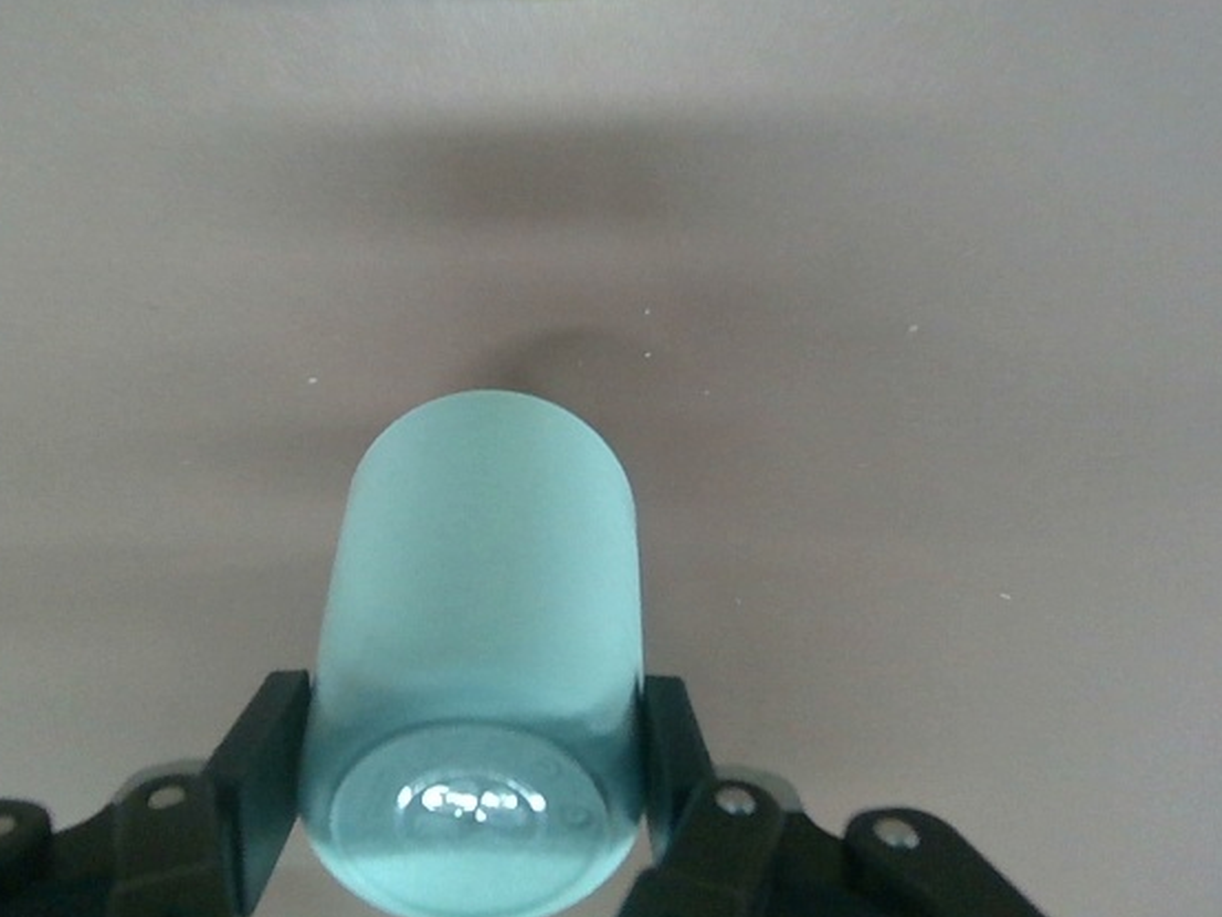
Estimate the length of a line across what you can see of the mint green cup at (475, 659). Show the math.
Physical size: about 5.5 cm
Edges: (319, 659), (641, 659)
Size in pixels = 641 - 319 = 322 px
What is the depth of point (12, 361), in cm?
29.5
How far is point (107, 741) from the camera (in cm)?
35.9
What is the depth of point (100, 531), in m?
0.320
